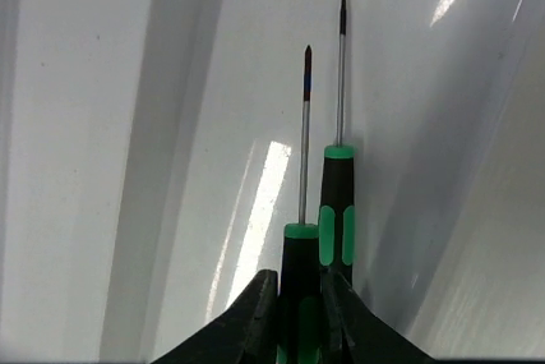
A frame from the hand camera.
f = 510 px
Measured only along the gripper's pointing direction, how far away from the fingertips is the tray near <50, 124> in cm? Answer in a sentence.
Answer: I'd say 7.6 cm.
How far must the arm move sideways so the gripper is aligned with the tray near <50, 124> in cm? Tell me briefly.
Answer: Approximately 10.1 cm to the left.
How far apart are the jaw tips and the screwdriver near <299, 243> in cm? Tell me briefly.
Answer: 1.5 cm.
